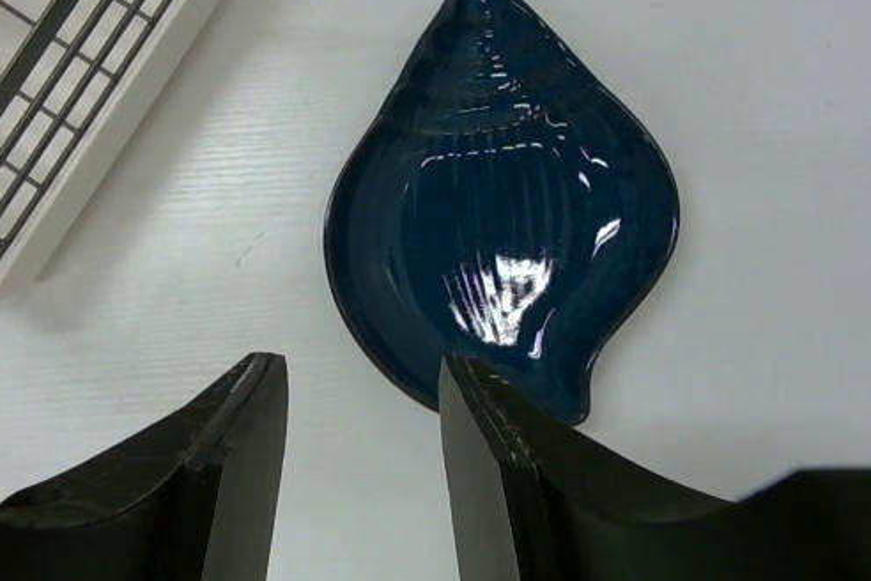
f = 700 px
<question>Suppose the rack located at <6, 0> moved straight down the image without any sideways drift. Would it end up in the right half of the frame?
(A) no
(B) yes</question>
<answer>(A)</answer>
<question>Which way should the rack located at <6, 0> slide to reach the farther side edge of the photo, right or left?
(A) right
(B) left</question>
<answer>(A)</answer>
